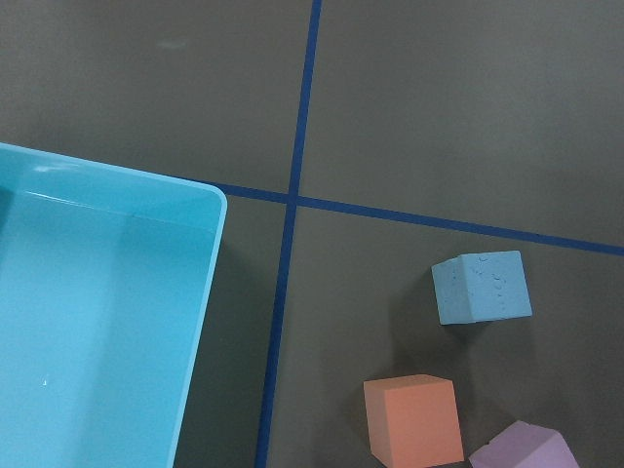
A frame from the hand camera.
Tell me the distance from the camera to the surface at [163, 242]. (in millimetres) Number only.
412
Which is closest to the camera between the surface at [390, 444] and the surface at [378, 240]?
surface at [390, 444]
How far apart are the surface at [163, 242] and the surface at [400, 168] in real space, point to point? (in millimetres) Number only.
249
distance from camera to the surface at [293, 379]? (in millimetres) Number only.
408
